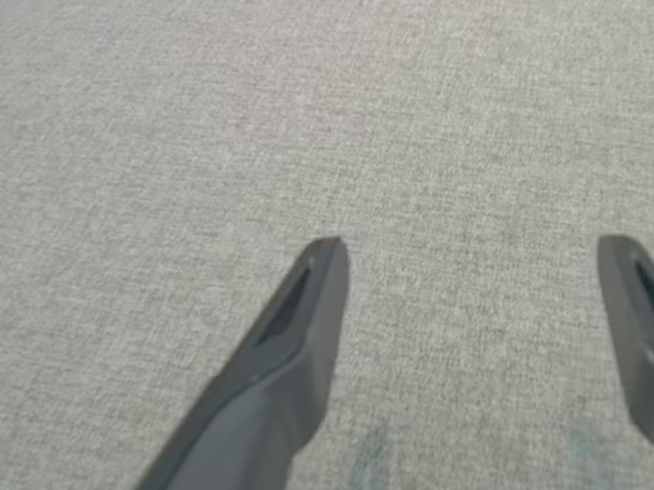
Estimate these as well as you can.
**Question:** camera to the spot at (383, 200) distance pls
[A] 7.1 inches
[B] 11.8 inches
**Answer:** [A] 7.1 inches

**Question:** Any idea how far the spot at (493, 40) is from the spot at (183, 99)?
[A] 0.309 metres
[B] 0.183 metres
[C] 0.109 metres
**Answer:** [C] 0.109 metres

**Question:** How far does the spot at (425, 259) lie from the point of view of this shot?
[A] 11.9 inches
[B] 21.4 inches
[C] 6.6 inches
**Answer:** [C] 6.6 inches

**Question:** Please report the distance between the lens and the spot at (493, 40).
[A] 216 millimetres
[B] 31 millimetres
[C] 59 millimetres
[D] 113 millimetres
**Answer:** [A] 216 millimetres

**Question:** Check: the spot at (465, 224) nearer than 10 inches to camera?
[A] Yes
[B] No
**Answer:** [A] Yes

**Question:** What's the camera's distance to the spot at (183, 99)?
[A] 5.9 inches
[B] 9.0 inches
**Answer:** [B] 9.0 inches

